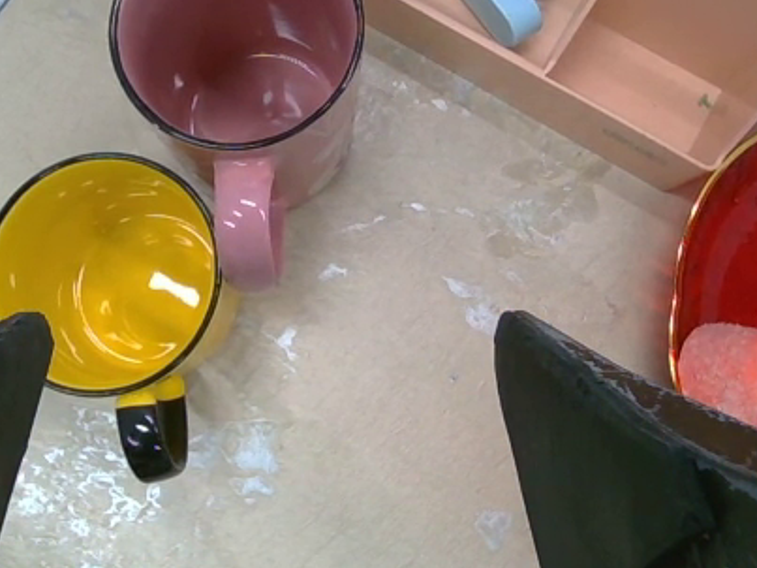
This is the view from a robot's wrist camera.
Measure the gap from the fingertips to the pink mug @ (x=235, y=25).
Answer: Approx. 20.0 cm
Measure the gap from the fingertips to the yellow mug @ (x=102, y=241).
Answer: Approx. 20.7 cm
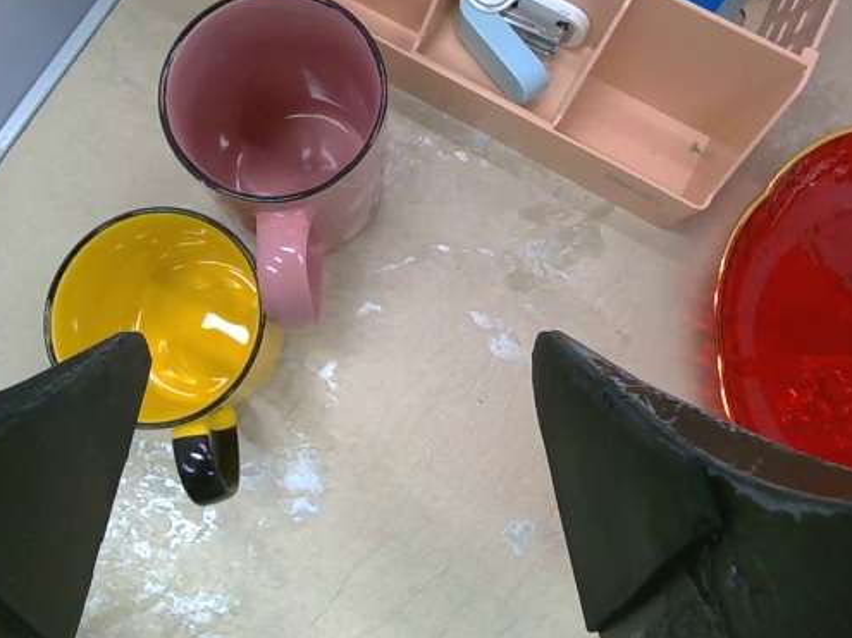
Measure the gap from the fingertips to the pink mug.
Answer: Approx. 19.7 cm
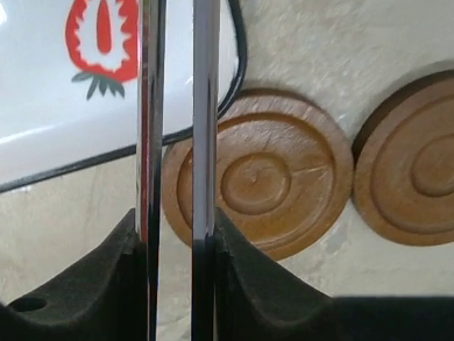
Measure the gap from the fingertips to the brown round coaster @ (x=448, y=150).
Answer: Approx. 19.1 cm
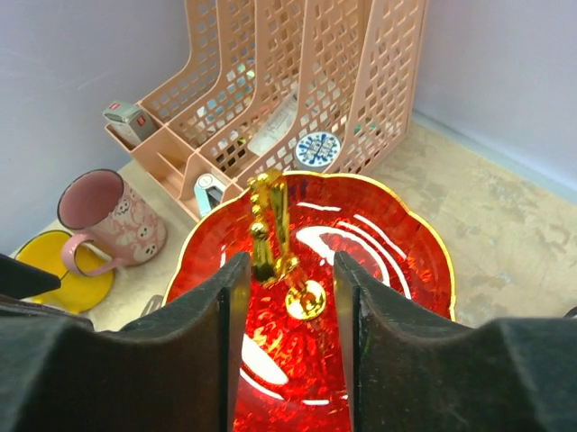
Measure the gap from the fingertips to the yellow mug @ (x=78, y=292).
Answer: Approx. 40.6 cm
